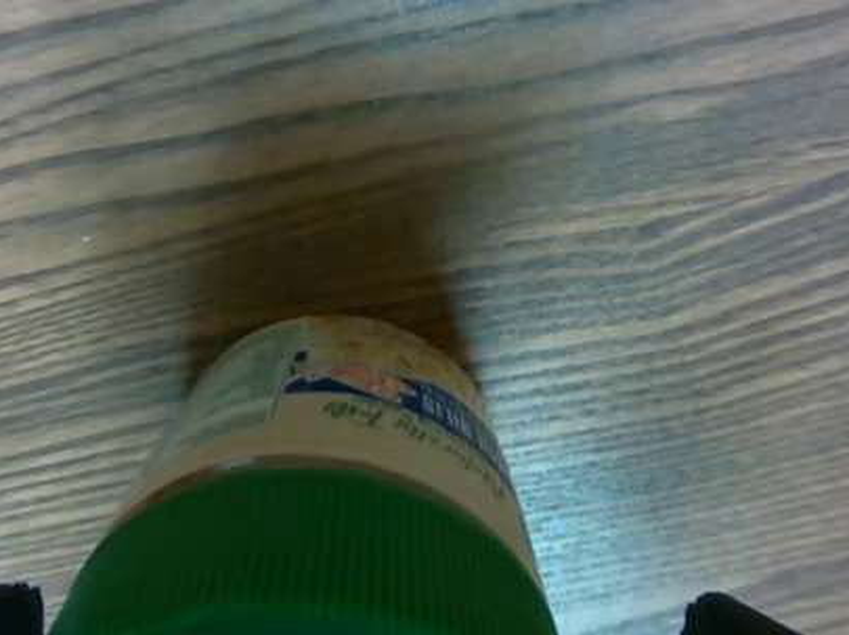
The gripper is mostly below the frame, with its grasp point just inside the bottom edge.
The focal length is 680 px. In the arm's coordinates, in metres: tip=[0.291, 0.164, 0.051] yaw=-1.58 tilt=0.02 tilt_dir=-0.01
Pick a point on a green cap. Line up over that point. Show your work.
Green cap: pixel (307, 615)
Spot straight below the gripper: (359, 429)
Offset right in the image: about -0.005 m
Offset up in the image: about 0.023 m (as if seen from straight overhead; perspective puts the point's pixel below the landing spot)
Image right, in the arm's axes = (cos(yaw), sin(yaw)) = (cos(-1.58), sin(-1.58)) = (-0.009, -1.000)
Image up, in the arm's axes = (-sin(yaw), cos(yaw)) = (1.000, -0.009)
Move = offset right * image right + offset up * image up = -0.005 * (-0.009, -1.000) + 0.023 * (1.000, -0.009) = (0.023, 0.005) m
Goal = tip + move = (0.291, 0.164) + (0.023, 0.005) = (0.314, 0.169) m
Length of the move = sqrt(0.023^2 + 0.005^2) = 0.024 m
Lined up to begin with (within 0.02 m)? 0.024 >= 0.02, so no
